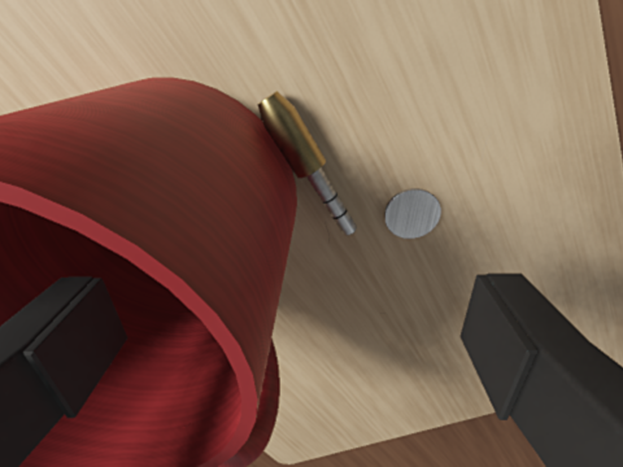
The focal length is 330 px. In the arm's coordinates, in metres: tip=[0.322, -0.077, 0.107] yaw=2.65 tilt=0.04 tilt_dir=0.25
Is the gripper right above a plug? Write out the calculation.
Plug: pixel (303, 155)
Going straight down, the gripper lands at: (303, 213)
Error right in the image ≈ 0.002 m
Error up in the image ≈ 0.028 m
Image right, in the arm's axes = (cos(yaw), sin(yaw)) = (cos(2.65), sin(2.65)) = (-0.882, 0.472)
Image up, in the arm's axes = (-sin(yaw), cos(yaw)) = (-0.472, -0.882)
Move = error right × image right + error up × image up = 0.002 × (-0.882, 0.472) + 0.028 × (-0.472, -0.882) = (-0.015, -0.024) m
Goal = tip + move = (0.322, -0.077) + (-0.015, -0.024) = (0.307, -0.101) m
Length of the move = √((-0.015)² + (-0.024)²) = 0.028 m
Lined up (within 0.02 m)? 0.028 ≥ 0.02, so no
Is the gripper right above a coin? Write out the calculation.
Coin: pixel (412, 213)
Going straight down, the gripper lands at: (303, 213)
Error right in the image ≈ 0.042 m
Error up in the image ≈ 0.001 m
Image right, in the arm's axes = (cos(yaw), sin(yaw)) = (cos(2.65), sin(2.65)) = (-0.882, 0.472)
Image up, in the arm's axes = (-sin(yaw), cos(yaw)) = (-0.472, -0.882)
Move = error right × image right + error up × image up = 0.042 × (-0.882, 0.472) + 0.001 × (-0.472, -0.882) = (-0.038, 0.019) m
Goal = tip + move = (0.322, -0.077) + (-0.038, 0.019) = (0.284, -0.058) m
Length of the move = √((-0.038)² + 0.019²) = 0.042 m
Lined up (within 0.02 m)? 0.042 ≥ 0.02, so no
